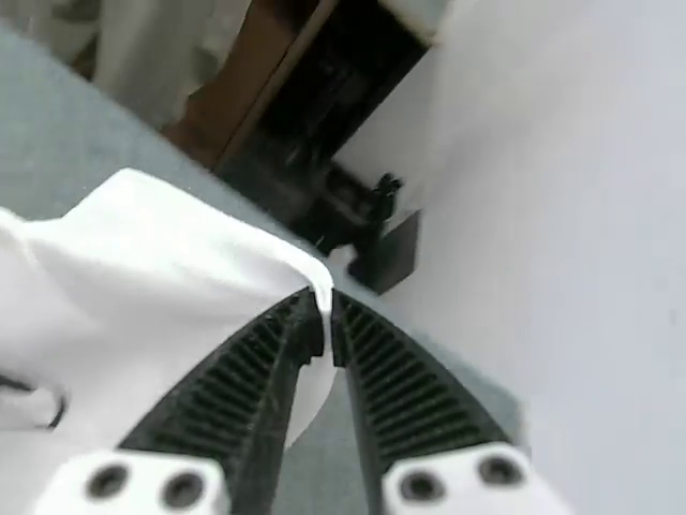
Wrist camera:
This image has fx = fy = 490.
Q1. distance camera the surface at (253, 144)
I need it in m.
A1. Around 1.619 m.

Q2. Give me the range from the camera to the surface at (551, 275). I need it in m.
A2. Around 0.853 m.

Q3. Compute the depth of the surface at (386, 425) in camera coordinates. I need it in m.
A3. Around 0.089 m.

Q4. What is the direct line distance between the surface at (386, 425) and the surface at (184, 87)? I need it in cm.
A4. Around 74.8 cm.

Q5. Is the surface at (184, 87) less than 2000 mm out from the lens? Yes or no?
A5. Yes.

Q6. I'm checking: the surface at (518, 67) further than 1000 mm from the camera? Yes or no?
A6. Yes.

